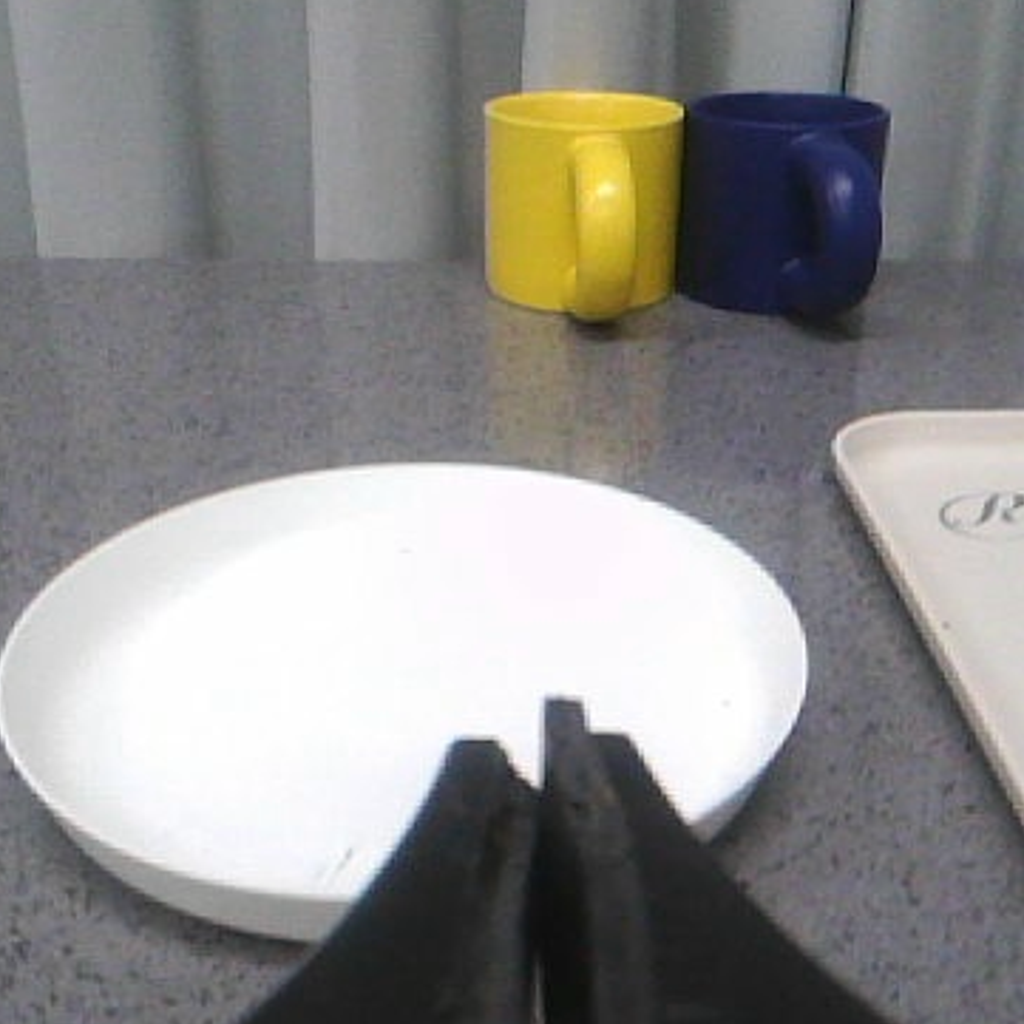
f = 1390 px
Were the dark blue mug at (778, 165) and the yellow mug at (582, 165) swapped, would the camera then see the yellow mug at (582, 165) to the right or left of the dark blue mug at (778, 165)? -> right
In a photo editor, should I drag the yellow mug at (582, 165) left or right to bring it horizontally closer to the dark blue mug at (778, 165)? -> right
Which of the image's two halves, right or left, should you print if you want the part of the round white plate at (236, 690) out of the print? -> right
